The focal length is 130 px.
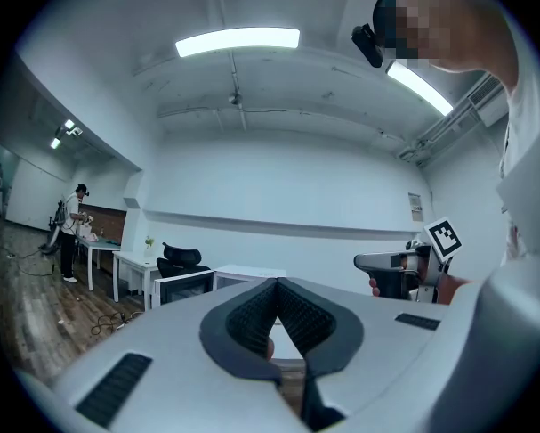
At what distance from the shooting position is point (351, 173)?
6.181 ft

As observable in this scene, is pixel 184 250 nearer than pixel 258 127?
Yes

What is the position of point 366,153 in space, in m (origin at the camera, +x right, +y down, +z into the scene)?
(1.754, -1.140, 1.967)

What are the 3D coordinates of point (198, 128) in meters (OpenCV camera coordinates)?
(-1.396, -1.696, 2.162)

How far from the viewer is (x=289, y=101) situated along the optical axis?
66.19 inches

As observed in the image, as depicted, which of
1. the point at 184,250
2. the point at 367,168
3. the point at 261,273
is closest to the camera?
the point at 261,273

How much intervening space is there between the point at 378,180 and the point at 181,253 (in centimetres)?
283.6

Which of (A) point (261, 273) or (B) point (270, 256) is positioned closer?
(A) point (261, 273)

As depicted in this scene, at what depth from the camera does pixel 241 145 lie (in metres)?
2.045

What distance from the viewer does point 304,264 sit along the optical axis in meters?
1.753

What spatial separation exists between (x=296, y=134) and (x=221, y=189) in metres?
1.555

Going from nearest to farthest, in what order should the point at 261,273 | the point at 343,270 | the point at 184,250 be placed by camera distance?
the point at 261,273 < the point at 184,250 < the point at 343,270

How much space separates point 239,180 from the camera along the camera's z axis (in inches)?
75.11

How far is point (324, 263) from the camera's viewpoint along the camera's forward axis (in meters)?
1.740

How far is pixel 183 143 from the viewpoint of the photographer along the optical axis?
2.103 meters

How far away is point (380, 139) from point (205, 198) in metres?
3.163

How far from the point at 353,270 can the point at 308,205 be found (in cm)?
117.1

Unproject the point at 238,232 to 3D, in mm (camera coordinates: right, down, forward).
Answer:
(-445, 223, 1887)

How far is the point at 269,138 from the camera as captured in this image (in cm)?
206.0

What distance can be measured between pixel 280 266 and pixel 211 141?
2.361 metres

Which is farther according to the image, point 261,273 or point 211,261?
point 211,261

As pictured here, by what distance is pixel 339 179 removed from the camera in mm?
1863

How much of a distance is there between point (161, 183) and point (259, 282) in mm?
2684
